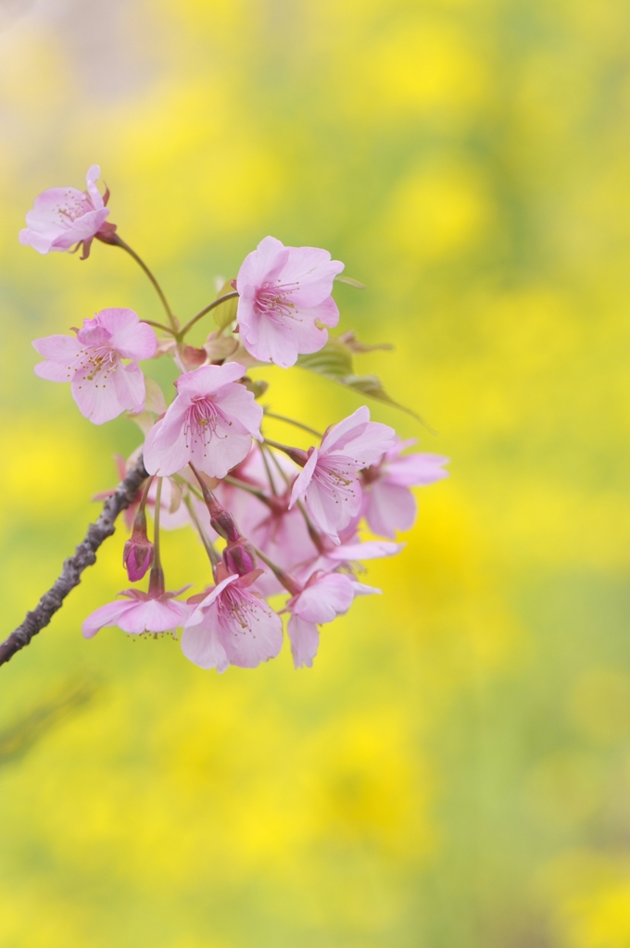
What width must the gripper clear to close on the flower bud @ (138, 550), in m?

0.008 meters.

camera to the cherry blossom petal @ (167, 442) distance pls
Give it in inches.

12.3 inches.

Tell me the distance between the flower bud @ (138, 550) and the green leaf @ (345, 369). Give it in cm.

8.2 centimeters.

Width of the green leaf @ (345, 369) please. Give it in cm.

1.3 centimeters.

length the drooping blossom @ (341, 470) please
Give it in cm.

3.3 centimeters.

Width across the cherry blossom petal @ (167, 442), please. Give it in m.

0.011 meters.

